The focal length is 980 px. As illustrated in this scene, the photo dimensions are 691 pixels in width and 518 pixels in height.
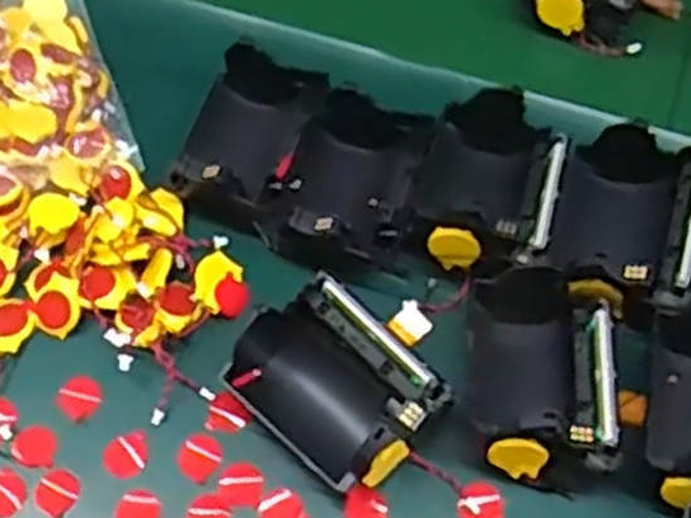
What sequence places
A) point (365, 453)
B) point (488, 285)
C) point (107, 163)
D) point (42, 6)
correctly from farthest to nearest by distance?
point (42, 6) → point (107, 163) → point (488, 285) → point (365, 453)

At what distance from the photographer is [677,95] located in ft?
1.497

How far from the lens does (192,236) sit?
405 mm

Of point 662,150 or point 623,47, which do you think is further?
point 623,47

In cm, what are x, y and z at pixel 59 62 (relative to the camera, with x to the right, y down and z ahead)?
(-12.4, -8.5, 42.4)

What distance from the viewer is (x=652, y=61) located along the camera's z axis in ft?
1.515

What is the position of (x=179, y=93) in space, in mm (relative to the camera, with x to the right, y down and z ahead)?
(-73, -73, 433)

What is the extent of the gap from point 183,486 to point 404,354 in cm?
9.5

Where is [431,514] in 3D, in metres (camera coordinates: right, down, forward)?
(0.031, 0.093, 0.356)

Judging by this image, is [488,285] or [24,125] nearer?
[488,285]

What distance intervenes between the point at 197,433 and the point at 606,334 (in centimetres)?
15.8

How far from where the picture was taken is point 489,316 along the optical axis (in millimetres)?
377

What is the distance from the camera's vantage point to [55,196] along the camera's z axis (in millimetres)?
405

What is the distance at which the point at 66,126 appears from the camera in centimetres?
41.8

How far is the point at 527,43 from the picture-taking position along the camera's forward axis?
0.471m

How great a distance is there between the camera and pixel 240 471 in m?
0.362

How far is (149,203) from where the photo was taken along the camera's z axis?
40.9 cm

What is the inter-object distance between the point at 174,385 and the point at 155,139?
0.111 m

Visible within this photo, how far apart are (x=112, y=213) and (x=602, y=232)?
0.198 meters

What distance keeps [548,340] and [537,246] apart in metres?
0.036

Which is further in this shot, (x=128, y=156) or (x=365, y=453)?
(x=128, y=156)

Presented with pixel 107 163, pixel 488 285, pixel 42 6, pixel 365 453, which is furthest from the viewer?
pixel 42 6

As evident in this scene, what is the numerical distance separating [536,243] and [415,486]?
0.104 m
